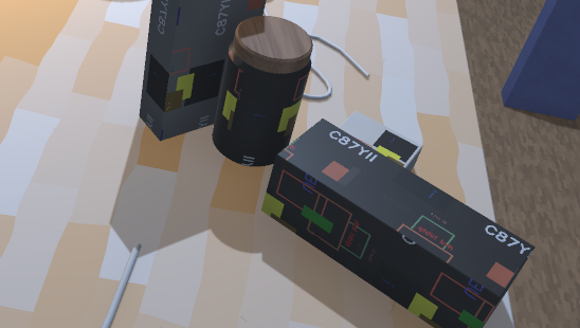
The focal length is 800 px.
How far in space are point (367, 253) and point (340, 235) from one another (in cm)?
2.6

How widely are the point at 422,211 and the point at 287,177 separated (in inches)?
4.34

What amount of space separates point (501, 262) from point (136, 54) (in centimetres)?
42.0

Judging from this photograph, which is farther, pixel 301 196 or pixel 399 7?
pixel 399 7

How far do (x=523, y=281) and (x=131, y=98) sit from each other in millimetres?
1245

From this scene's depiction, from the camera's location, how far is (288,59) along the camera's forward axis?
64.7cm

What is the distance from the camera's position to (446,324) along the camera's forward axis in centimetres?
62.4

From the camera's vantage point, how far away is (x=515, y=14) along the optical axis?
2.661 metres

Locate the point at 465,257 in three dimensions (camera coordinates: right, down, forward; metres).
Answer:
(0.130, 0.070, 0.603)

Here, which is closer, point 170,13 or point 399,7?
point 170,13

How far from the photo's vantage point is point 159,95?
0.698 metres

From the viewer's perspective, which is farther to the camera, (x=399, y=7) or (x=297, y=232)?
(x=399, y=7)

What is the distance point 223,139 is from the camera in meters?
0.710

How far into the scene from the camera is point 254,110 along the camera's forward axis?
674 mm

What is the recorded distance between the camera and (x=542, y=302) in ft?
5.691

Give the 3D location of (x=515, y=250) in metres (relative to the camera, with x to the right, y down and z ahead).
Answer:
(0.172, 0.066, 0.621)

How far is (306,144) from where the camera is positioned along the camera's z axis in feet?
2.165
